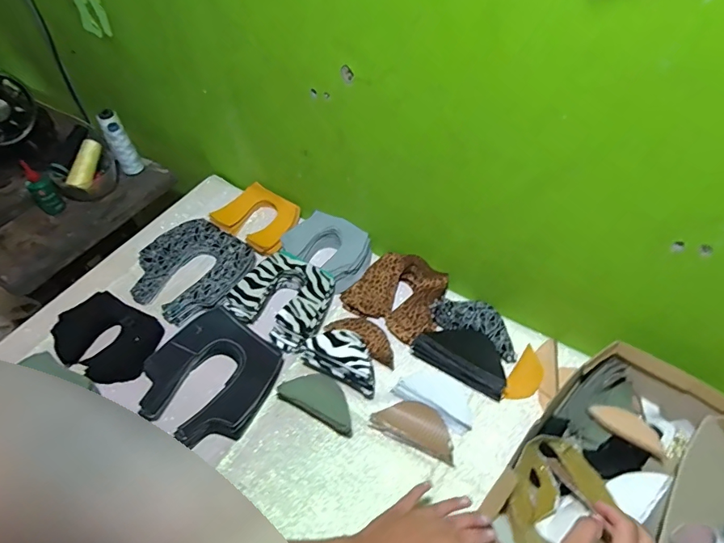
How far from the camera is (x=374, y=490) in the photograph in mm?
603

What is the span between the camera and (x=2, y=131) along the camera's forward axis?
86.4cm

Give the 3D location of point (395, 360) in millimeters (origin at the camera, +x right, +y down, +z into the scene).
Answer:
(53, 142, 719)

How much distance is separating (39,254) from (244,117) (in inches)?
18.08

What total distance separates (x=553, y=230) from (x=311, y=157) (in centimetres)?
39.8

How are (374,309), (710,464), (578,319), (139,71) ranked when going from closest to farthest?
(710,464) < (578,319) < (374,309) < (139,71)

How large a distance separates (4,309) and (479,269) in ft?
4.714

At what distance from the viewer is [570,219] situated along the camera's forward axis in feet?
1.872

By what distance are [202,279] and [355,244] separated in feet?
0.907

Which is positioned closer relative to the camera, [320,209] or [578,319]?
[578,319]

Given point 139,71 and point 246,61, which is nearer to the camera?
point 246,61

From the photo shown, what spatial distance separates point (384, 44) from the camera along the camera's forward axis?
0.562 m

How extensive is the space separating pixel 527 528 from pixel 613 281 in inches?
12.84

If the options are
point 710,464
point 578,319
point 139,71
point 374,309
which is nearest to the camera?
point 710,464

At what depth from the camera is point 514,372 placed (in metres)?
0.700

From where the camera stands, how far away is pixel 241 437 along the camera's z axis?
644mm

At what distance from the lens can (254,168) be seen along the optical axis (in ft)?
2.940

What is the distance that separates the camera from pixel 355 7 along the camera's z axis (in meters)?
0.547

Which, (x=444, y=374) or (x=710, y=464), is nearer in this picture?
(x=710, y=464)

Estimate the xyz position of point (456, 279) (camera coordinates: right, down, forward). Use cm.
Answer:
(16.3, 1.3, 78.1)

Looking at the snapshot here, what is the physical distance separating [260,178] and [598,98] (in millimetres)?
625

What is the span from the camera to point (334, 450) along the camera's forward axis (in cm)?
63.4

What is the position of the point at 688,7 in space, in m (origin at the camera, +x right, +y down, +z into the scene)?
(0.266, -0.215, 0.368)
